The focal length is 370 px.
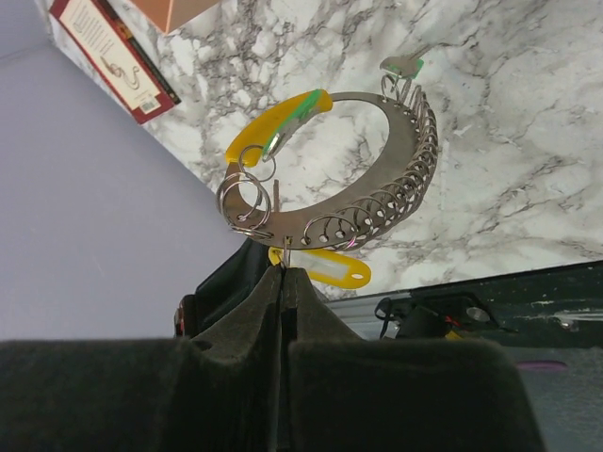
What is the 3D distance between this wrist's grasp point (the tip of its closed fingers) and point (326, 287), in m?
0.597

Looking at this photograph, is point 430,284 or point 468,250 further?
point 430,284

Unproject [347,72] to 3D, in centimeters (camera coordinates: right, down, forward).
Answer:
(4.1, -14.7, 34.9)

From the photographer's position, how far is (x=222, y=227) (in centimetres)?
76.0

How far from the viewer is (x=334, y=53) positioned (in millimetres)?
341

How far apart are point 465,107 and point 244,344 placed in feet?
0.990

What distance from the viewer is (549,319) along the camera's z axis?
1.403 feet

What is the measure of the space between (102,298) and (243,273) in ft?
1.762

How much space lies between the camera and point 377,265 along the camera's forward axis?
22.39 inches

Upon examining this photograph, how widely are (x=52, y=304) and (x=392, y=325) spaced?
1.908 ft

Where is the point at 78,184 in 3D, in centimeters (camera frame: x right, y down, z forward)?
(-40.6, -7.9, 66.5)

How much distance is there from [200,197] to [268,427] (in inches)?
28.33

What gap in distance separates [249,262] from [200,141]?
450mm

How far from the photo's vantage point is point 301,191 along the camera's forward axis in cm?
54.4

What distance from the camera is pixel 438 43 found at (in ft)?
0.927

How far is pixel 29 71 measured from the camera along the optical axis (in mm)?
673

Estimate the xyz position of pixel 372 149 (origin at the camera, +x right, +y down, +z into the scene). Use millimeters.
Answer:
(75, -85, 401)

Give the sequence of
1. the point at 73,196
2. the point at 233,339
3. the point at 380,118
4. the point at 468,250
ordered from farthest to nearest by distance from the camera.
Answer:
the point at 73,196 → the point at 468,250 → the point at 380,118 → the point at 233,339

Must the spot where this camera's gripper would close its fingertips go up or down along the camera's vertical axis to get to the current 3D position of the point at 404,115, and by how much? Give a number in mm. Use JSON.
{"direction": "up", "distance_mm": 85}

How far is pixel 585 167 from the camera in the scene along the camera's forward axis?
0.285 meters

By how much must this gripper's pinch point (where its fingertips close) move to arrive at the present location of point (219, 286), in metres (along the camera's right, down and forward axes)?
(-0.046, 0.019, 0.083)

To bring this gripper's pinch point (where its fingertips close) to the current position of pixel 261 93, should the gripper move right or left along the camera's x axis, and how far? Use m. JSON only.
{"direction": "left", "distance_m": 0.043}

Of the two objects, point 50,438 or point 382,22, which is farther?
point 382,22

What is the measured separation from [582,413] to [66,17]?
944mm

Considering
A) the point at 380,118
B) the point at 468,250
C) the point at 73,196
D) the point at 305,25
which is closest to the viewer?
the point at 305,25

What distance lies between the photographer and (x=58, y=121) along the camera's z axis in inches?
26.55

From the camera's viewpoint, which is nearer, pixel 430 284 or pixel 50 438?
pixel 50 438
